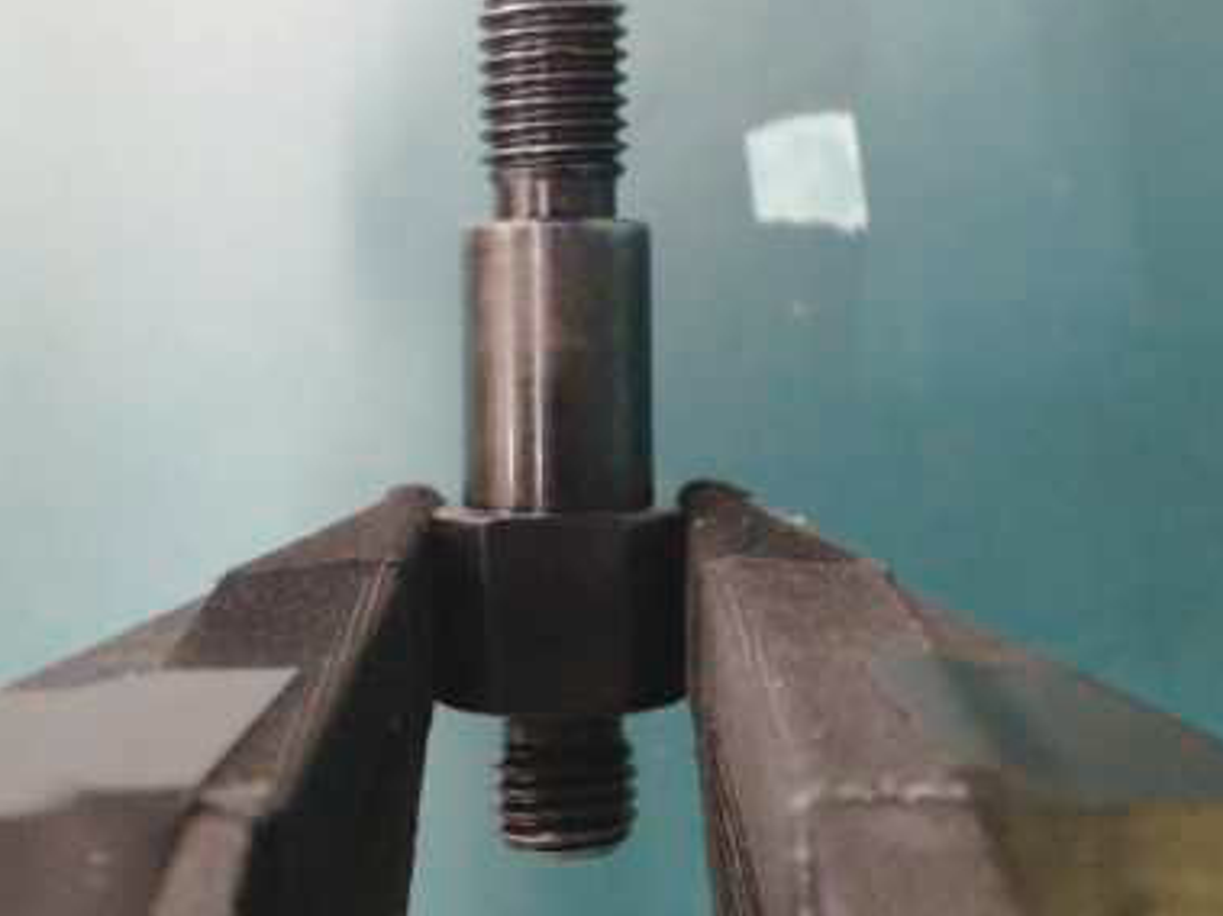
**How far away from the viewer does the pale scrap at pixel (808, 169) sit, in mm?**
197 millimeters

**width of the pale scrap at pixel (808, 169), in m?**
0.011 meters

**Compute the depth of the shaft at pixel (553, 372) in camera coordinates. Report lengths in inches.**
5.7 inches

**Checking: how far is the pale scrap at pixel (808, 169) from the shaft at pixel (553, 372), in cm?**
6.0 centimeters

